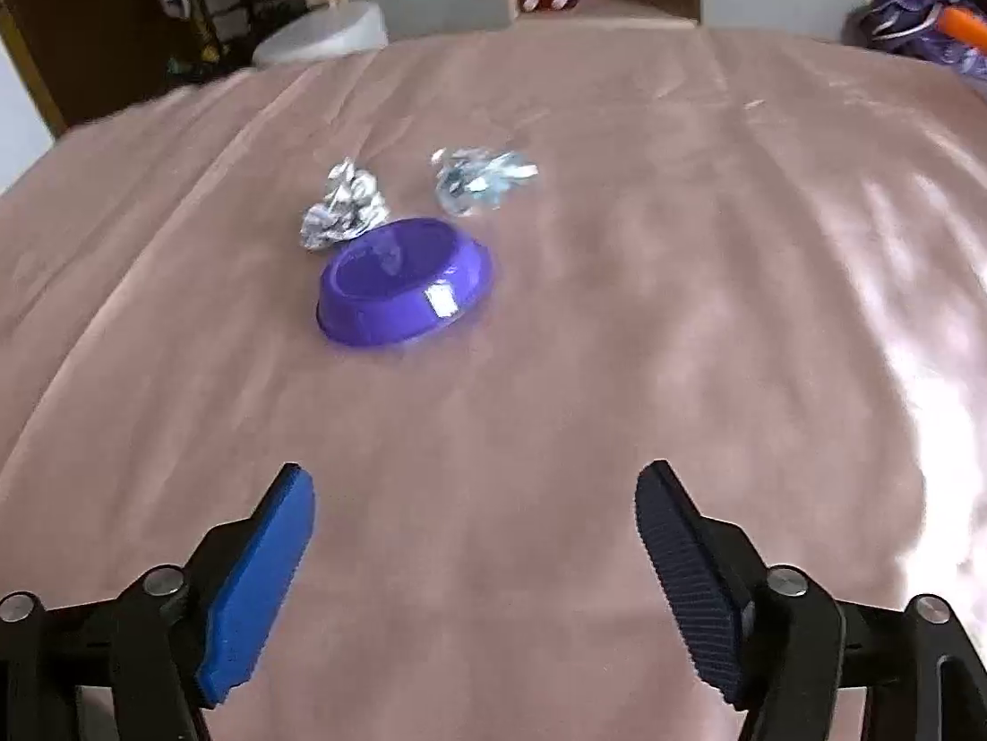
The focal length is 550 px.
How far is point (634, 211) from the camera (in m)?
0.241
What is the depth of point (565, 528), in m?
0.154
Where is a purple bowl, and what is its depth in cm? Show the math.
Pixel: (404, 280)
Endpoints: (317, 315), (484, 246)
Size in pixels = sqrt((484 - 317)^2 + (315 - 246)^2) = 181 px
True size: about 7.4 cm
Depth = focal length * true size / size in pixels = 550 * 7.4 / 181 = 22.5 cm
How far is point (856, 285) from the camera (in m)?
0.187
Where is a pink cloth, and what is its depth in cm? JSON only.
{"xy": [782, 268], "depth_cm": 20.2}
